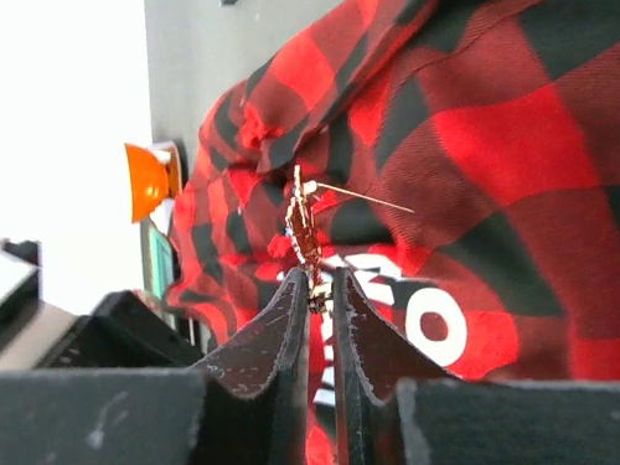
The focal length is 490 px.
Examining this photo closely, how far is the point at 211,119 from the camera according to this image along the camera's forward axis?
0.380m

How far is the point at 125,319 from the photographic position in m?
0.277

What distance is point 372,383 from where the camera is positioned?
6.9 cm

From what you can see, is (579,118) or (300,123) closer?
(579,118)

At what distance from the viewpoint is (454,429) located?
32 mm

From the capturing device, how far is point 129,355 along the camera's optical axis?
284mm

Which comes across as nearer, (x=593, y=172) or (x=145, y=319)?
(x=593, y=172)

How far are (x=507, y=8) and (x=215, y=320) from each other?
16.94 inches

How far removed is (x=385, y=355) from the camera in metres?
0.084

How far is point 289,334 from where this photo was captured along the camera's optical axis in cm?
9.5

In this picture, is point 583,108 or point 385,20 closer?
point 583,108

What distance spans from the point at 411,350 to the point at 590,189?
0.075 meters

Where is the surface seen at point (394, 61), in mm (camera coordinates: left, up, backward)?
(-33, 67, -185)

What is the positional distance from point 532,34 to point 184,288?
0.407 meters

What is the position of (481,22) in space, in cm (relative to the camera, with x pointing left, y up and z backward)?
(-5.6, 6.9, -15.3)

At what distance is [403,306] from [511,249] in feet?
0.309

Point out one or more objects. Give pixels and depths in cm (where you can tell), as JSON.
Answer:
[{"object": "tiny sparkly snowflake brooch", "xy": [303, 220], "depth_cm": 13.4}, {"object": "red-and-black plaid shirt", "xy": [535, 134], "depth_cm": 13.4}, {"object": "bare pin", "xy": [366, 197]}]

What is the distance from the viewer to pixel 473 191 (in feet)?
0.465
